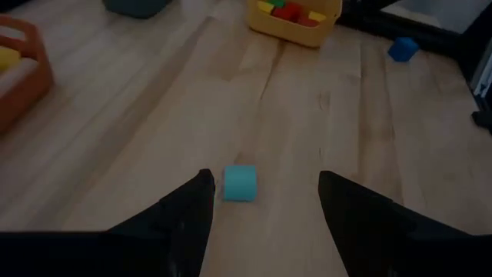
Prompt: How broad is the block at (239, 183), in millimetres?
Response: Somewhere near 30 millimetres.

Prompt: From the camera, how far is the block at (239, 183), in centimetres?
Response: Estimated at 22.9 centimetres.

